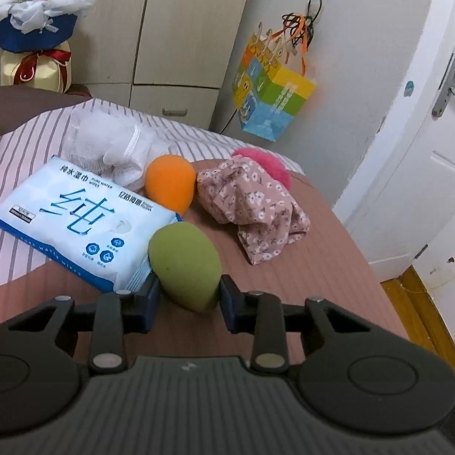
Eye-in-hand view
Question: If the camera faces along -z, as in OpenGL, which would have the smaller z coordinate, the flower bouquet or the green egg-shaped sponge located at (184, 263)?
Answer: the flower bouquet

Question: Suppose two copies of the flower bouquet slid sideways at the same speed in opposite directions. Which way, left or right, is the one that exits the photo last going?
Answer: right

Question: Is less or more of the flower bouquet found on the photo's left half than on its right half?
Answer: more

